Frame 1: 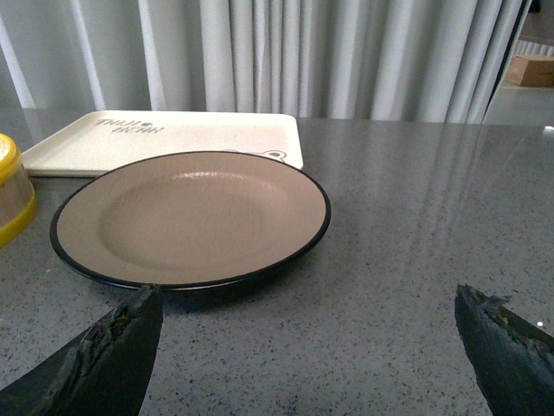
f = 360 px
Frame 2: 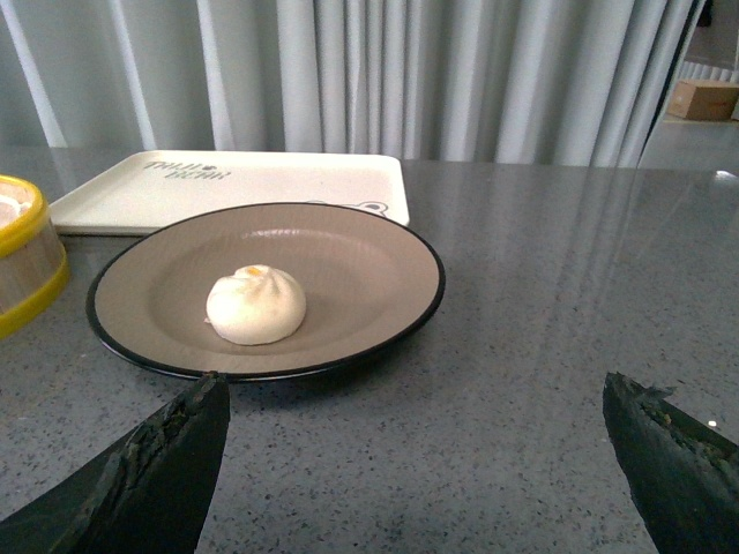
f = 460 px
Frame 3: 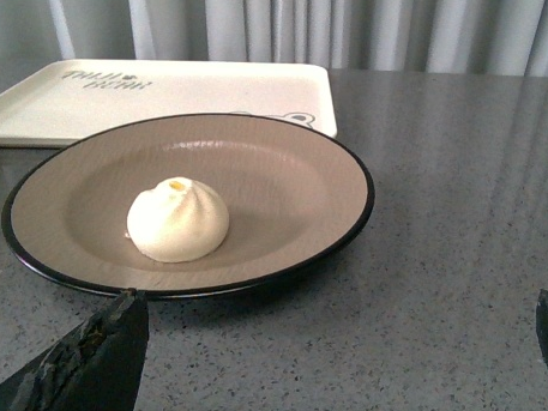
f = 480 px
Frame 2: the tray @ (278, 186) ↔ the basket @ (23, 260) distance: 312 mm
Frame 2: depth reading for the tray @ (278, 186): 585 mm
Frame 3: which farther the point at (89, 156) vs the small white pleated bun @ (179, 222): The point at (89, 156)
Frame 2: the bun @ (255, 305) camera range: 260 mm
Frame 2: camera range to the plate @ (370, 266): 345 mm
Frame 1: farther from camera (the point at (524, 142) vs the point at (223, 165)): The point at (524, 142)
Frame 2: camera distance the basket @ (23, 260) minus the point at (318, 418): 66 mm
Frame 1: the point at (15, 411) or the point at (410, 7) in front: The point at (15, 411)
